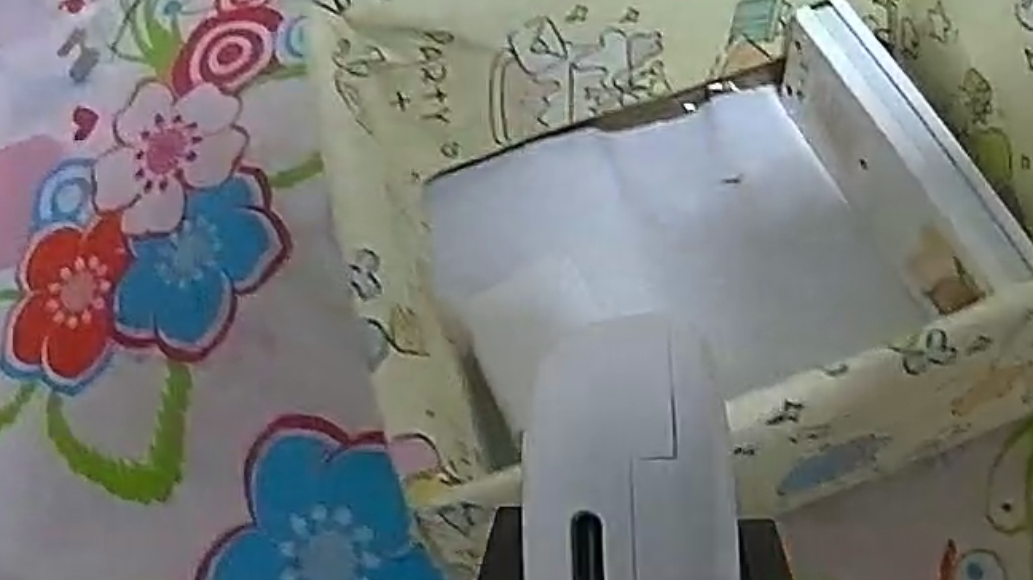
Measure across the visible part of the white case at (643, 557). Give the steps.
Real size ≈ 2.0 cm
Opposite edges: (523, 561), (740, 555)
Size in pixels = √((740 − 523)² + (561 − 555)²) = 217 px
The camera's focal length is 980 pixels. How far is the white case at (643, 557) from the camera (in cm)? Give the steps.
Distance from the camera = focal length × real size / size in pixels = 980 × 2.0 / 217 = 9.0 cm
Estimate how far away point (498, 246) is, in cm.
31.5
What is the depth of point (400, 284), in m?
0.218
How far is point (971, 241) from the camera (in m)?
0.264
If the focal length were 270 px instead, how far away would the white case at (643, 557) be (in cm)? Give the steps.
Distance from the camera = focal length × real size / size in pixels = 270 × 2.0 / 217 = 2.5 cm
